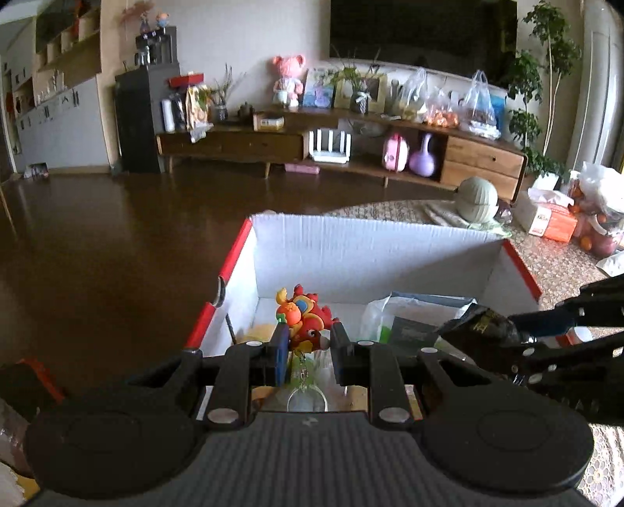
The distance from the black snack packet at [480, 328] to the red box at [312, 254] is 0.18 m.
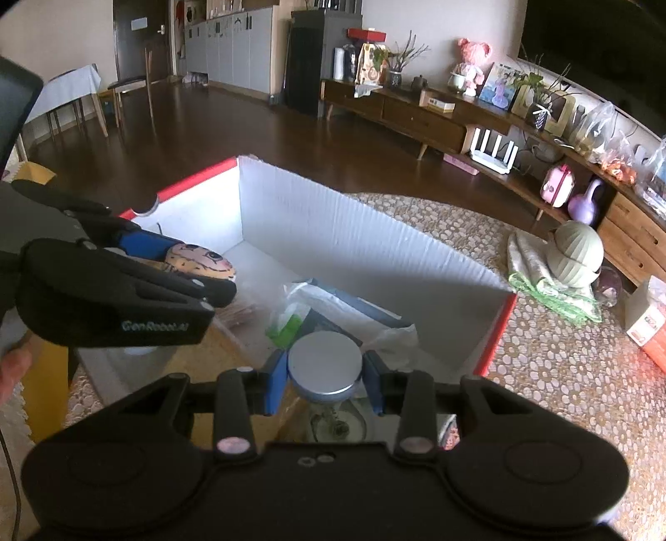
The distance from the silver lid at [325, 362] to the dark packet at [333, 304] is 0.07 m.
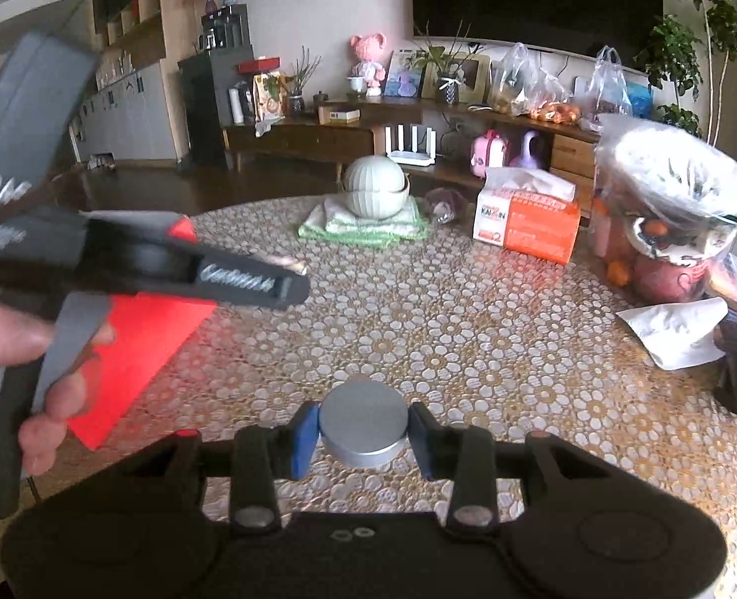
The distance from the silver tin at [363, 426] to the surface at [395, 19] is 2.09 m.
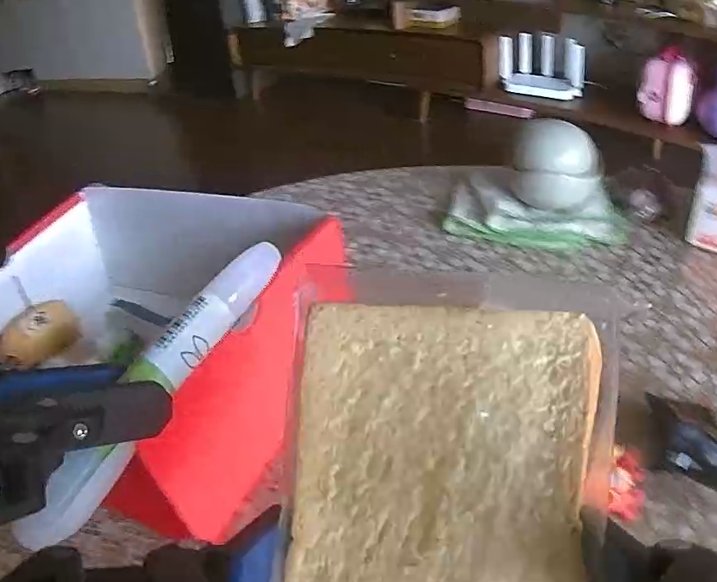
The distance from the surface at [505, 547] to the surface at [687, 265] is 0.47 m.
